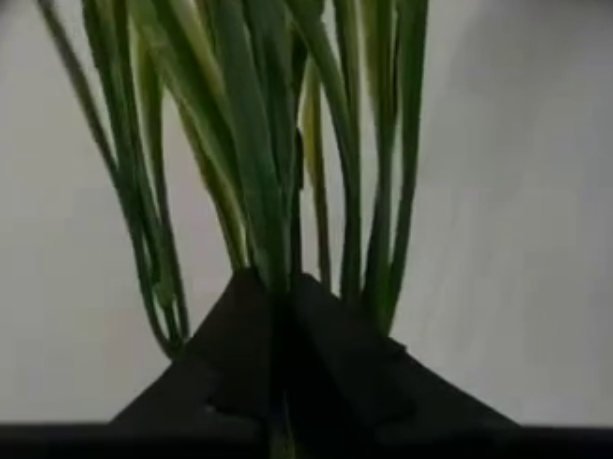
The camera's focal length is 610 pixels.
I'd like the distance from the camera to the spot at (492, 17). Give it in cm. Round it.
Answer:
approximately 43 cm
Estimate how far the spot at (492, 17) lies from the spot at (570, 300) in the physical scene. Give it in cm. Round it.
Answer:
approximately 20 cm
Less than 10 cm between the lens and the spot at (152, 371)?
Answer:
no
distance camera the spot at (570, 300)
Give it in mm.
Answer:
approximately 355 mm
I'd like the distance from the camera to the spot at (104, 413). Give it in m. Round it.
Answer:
approximately 0.29 m
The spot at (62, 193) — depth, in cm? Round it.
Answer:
approximately 32 cm
